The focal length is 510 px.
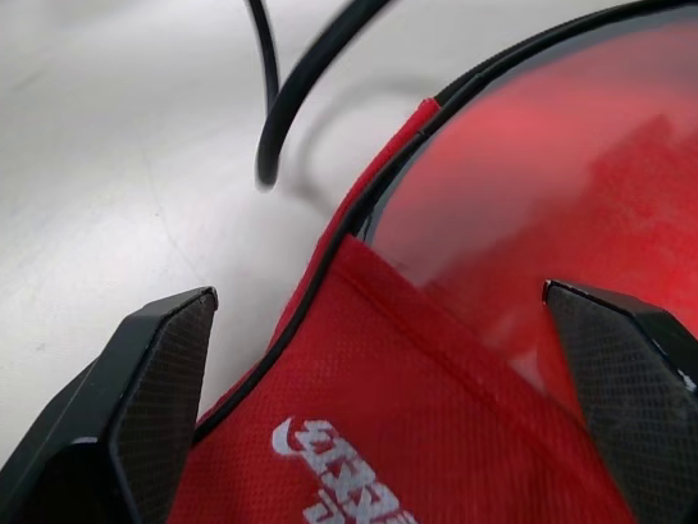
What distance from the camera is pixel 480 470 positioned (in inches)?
3.67

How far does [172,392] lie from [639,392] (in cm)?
7.0

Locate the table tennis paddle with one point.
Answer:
[588,168]

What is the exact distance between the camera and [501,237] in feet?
0.382

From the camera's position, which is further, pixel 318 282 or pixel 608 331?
pixel 318 282

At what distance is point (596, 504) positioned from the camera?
0.284ft

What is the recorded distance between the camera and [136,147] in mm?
182

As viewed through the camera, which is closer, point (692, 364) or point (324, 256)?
point (692, 364)

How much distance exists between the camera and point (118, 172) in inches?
6.99

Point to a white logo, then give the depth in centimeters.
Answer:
(345, 488), 9.4 centimeters

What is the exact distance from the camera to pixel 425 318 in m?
0.108

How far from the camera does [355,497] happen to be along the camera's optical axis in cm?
9.3

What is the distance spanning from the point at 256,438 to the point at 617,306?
0.069 meters

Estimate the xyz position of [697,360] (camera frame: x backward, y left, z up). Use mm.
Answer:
(-70, -47, -13)

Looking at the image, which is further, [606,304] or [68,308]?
[68,308]

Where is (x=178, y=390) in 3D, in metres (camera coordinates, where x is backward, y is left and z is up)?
(-0.080, 0.027, -0.021)

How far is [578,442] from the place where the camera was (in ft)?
0.303

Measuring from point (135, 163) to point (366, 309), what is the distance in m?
0.114

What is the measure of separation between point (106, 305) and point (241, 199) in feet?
0.170
